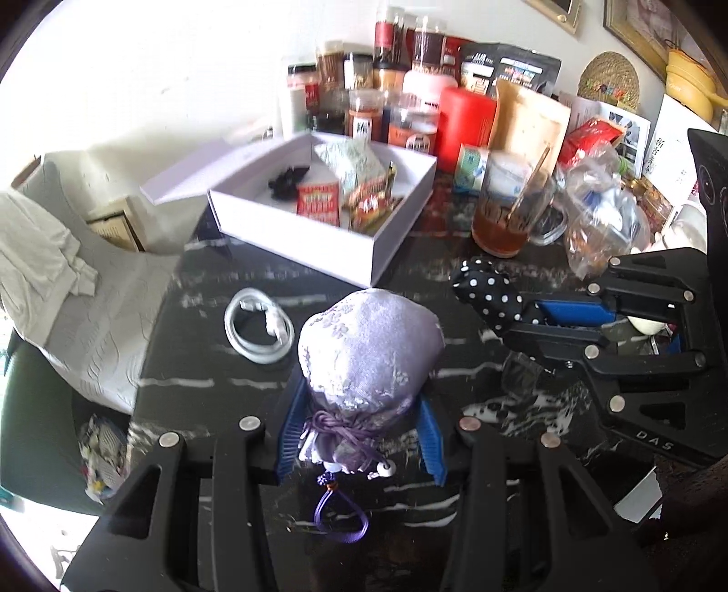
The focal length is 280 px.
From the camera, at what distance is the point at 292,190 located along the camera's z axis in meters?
0.38

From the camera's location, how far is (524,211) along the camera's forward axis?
0.26 metres

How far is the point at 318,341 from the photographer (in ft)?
0.34

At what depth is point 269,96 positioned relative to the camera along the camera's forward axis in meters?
0.50

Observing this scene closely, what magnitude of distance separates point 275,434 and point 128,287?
840 millimetres

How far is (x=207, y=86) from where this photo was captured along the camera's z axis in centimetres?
44.7

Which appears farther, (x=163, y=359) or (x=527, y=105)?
(x=527, y=105)

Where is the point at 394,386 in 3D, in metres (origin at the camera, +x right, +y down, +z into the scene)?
(0.012, 0.032, 0.092)

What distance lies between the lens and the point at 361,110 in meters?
0.40

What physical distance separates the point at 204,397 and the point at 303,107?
1.662 ft

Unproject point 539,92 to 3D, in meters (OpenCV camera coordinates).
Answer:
(0.300, -0.338, 0.304)

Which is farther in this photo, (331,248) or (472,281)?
(331,248)

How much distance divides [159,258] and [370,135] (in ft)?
2.33

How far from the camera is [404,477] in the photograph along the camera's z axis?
0.17 metres

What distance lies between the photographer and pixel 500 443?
6.5 centimetres

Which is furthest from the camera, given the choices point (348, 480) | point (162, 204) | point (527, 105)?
point (162, 204)

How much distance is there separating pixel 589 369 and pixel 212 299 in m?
0.31

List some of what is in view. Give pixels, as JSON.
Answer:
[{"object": "box", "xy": [384, 247]}]
